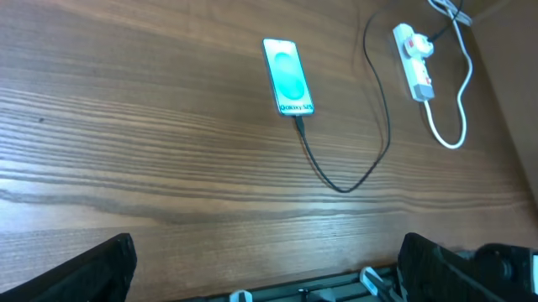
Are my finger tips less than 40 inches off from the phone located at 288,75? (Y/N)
Y
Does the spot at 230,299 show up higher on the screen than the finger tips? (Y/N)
N
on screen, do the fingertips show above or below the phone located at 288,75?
below
